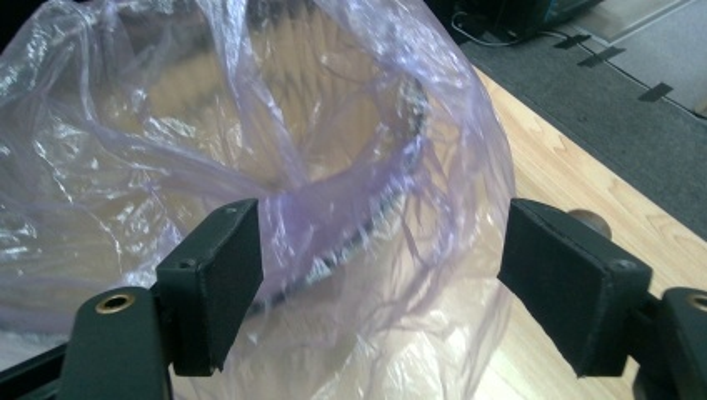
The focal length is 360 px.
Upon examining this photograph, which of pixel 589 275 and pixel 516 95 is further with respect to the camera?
pixel 516 95

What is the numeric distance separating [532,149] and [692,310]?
43.0cm

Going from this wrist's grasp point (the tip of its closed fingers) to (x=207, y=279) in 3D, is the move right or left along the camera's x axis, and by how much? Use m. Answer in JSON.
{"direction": "left", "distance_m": 0.036}

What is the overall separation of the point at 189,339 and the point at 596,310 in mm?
79

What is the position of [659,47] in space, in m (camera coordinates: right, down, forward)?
(1.291, -0.645, 1.507)

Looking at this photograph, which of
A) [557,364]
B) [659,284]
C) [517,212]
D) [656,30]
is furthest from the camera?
[656,30]

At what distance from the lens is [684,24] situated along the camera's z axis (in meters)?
1.581

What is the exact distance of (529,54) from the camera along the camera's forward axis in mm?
1525

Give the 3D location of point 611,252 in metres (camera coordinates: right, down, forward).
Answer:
(0.051, 0.010, 0.071)

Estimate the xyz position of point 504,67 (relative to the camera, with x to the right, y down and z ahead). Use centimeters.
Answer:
(63.2, -55.4, 148.9)

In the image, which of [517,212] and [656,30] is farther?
[656,30]

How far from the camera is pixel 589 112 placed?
4.376ft

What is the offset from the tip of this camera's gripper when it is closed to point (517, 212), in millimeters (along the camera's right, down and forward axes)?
(35, -5, -17)

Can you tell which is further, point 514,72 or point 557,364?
point 514,72

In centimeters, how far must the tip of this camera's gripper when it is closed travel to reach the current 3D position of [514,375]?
28.1

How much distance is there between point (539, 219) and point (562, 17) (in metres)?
1.875

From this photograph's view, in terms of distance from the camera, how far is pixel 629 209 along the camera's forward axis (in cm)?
39.2

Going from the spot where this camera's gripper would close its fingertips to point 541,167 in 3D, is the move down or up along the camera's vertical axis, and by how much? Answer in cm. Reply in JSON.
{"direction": "up", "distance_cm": 4.8}

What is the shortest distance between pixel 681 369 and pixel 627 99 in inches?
66.83

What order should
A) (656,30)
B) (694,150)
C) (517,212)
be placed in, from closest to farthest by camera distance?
(517,212) < (694,150) < (656,30)

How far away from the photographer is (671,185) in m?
1.149

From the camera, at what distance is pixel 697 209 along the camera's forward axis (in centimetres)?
109.8

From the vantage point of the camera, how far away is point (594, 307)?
69 mm

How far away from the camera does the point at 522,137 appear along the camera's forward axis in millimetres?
456

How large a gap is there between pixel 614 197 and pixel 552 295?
0.405 metres

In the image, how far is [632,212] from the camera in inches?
15.36
